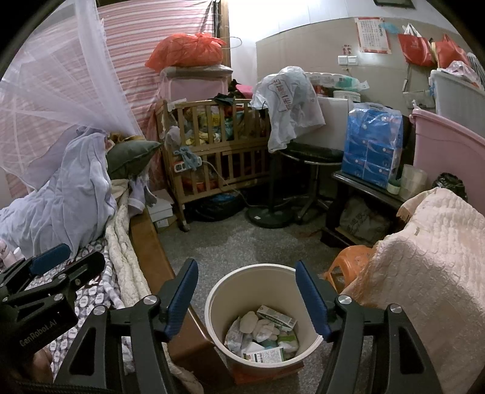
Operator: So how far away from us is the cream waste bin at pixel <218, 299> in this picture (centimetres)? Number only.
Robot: 40.2
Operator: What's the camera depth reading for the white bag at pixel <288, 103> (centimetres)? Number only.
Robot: 84.1
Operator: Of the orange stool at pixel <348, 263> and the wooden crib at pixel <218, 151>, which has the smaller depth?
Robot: orange stool
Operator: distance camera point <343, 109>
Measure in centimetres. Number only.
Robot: 84.6
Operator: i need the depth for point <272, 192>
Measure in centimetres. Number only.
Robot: 125.7
